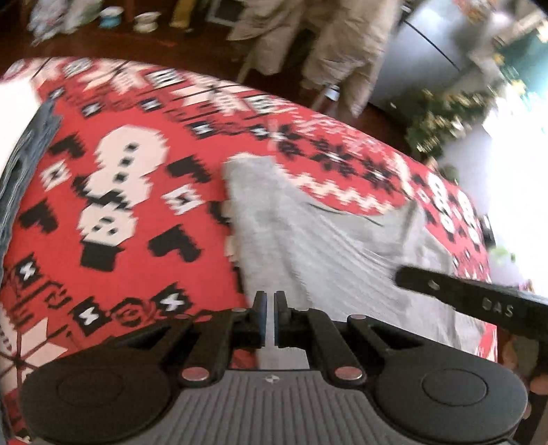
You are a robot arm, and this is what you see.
The surface at (x=404, y=313) is how far from the camera? Give it in centimetres. Format: JSON
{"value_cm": 26}
what's the real distance the surface at (x=168, y=170) to the surface at (x=217, y=342)
Give it in centimetres. Format: JSON
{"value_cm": 19}
How far into the scene is the surface at (x=168, y=170), counting from the camera? Give it in centimetres. Format: JSON
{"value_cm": 22}
